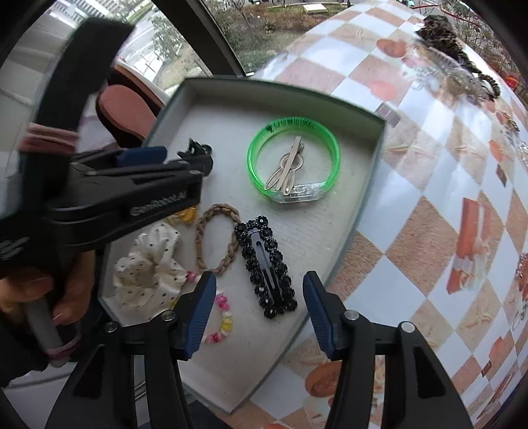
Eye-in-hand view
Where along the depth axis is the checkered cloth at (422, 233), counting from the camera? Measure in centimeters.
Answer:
13.3 cm
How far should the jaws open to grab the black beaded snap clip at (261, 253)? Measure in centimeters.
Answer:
2.7 cm
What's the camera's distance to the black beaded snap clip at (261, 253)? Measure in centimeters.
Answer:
15.9 cm
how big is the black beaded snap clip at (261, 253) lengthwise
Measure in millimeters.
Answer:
80 mm
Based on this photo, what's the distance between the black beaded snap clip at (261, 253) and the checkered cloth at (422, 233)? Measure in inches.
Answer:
5.6 in
